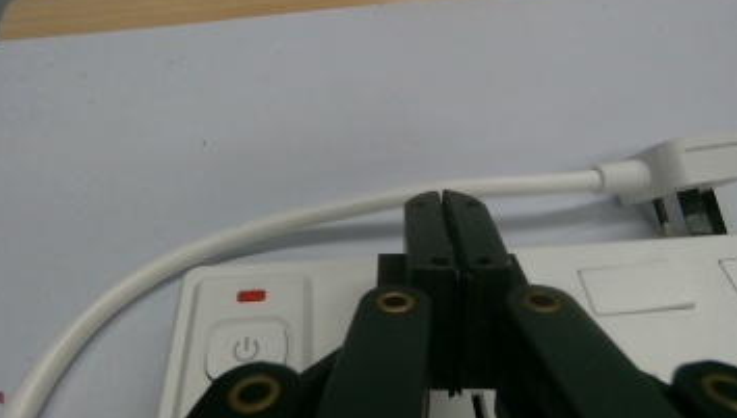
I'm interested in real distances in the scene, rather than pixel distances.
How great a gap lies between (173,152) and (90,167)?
0.096ft

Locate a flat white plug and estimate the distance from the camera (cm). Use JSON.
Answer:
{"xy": [694, 163], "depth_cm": 13.9}

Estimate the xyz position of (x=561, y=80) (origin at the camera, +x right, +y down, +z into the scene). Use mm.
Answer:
(95, -63, 215)

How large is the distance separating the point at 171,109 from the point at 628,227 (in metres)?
0.19

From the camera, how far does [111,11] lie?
27.2 centimetres

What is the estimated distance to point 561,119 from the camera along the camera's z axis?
19.8 cm

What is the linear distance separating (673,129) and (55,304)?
0.816 ft

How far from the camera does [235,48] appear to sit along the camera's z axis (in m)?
0.22

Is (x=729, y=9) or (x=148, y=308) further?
(x=729, y=9)

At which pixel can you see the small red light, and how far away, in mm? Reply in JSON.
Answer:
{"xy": [254, 294], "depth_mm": 115}

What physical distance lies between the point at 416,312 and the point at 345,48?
181 mm

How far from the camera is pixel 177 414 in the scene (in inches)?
3.84

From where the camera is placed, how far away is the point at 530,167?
180mm

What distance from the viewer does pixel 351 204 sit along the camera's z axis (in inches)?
5.81

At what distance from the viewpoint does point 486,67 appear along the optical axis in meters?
0.22

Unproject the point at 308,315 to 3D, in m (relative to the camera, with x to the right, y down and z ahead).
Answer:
(-0.015, 0.026, 0.113)

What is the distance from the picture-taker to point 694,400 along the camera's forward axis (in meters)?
0.05

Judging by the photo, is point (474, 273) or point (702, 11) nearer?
point (474, 273)

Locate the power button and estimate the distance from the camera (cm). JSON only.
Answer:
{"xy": [246, 350], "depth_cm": 10.7}

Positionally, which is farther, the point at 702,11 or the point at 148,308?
the point at 702,11
